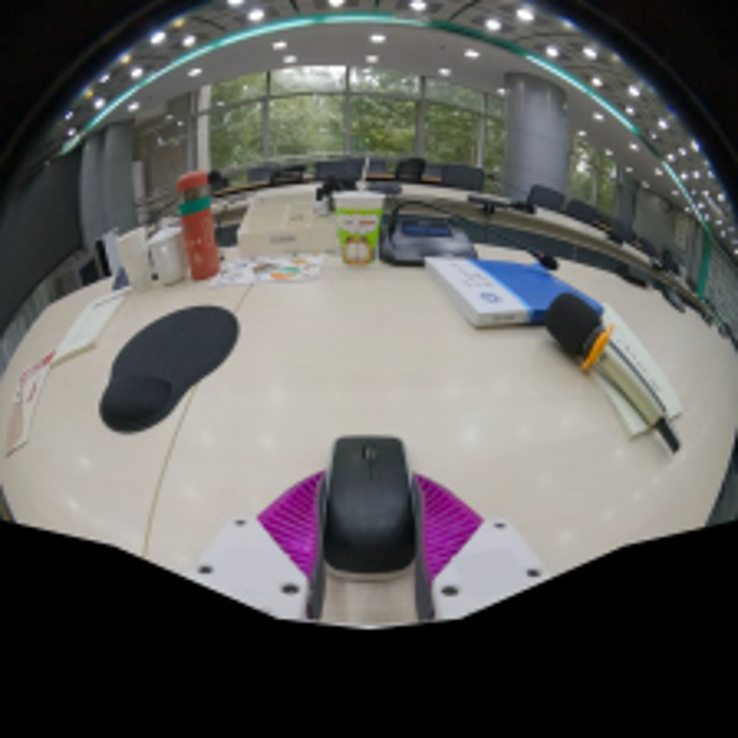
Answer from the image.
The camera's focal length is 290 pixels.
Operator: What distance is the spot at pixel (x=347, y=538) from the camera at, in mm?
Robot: 117 mm
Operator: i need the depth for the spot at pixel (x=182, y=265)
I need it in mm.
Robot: 476 mm
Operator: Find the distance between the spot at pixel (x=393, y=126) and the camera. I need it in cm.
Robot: 361.3 cm
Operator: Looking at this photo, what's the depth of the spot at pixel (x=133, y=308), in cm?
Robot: 41.7 cm
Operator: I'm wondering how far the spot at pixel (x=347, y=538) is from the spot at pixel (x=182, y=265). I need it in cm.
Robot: 59.6 cm
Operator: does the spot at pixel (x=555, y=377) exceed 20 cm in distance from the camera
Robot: yes
